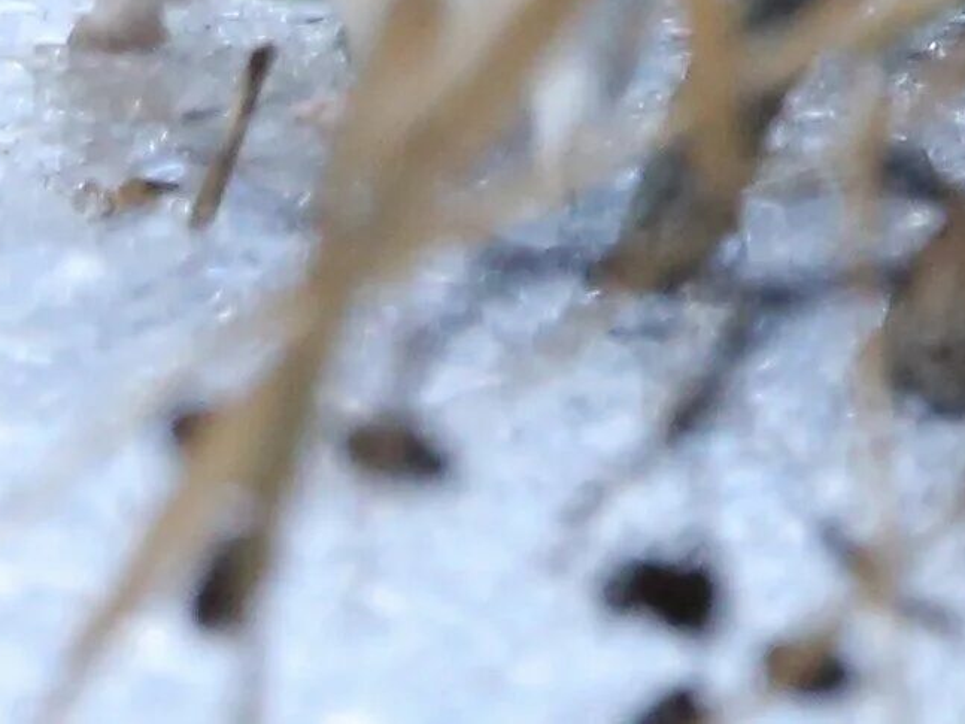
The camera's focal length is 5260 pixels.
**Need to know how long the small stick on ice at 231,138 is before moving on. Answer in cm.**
2.1

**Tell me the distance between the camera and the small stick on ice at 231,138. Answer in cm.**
55.1

